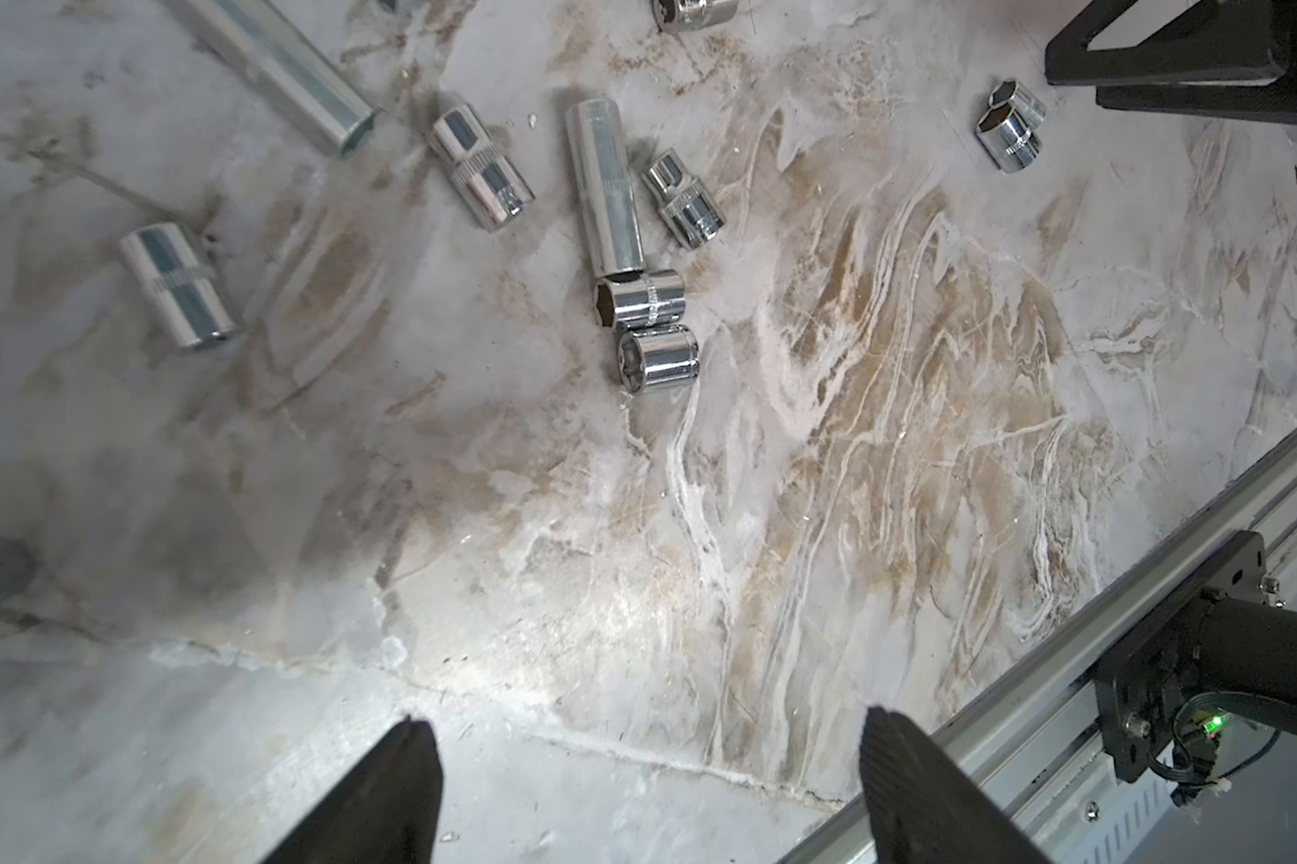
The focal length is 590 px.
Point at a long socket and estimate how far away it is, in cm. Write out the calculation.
Pixel: (224, 10)
Edges: (237, 70), (286, 20)
Span in pixels = sqrt((286 - 237)^2 + (70 - 20)^2) = 70 px
Real span: about 1.6 cm
Depth = focal length * real span / span in pixels = 590 * 1.6 / 70 = 13.5 cm
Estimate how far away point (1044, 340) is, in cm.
29.9
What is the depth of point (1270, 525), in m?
0.413
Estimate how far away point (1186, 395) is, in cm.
36.7
